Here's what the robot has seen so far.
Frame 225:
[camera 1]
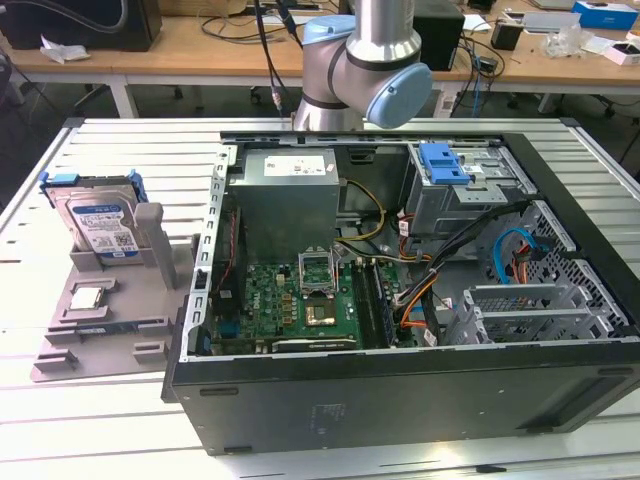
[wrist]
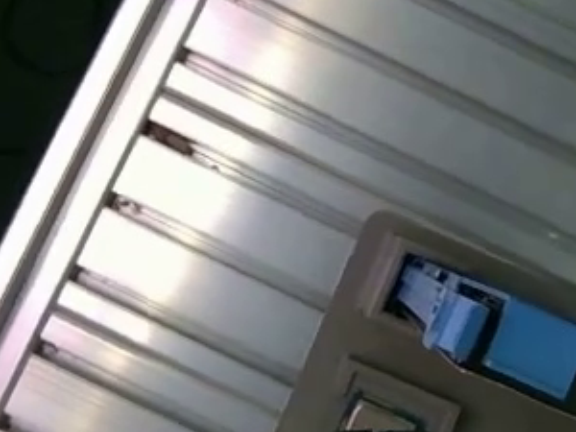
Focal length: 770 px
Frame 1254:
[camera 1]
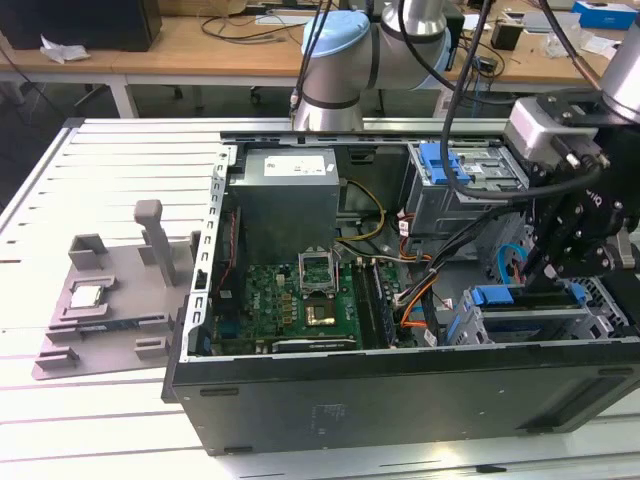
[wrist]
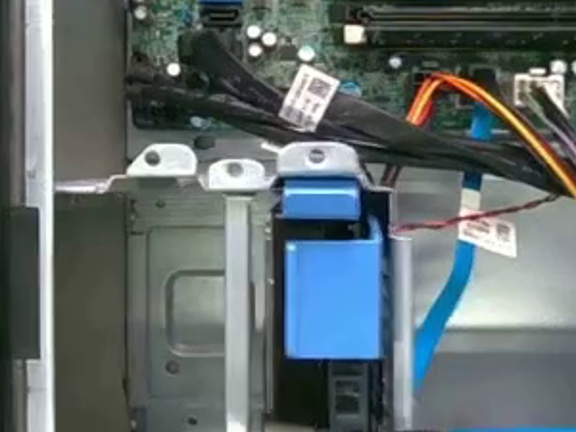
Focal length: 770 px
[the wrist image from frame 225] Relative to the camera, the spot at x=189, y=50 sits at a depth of 38.1 cm.
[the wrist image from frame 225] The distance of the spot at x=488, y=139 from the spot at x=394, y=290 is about 9.7 cm.
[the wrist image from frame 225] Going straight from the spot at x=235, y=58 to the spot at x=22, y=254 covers 14.2 cm.
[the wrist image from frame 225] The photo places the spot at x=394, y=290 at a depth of 34.0 cm.
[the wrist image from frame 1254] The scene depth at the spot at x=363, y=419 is 17.5 cm.
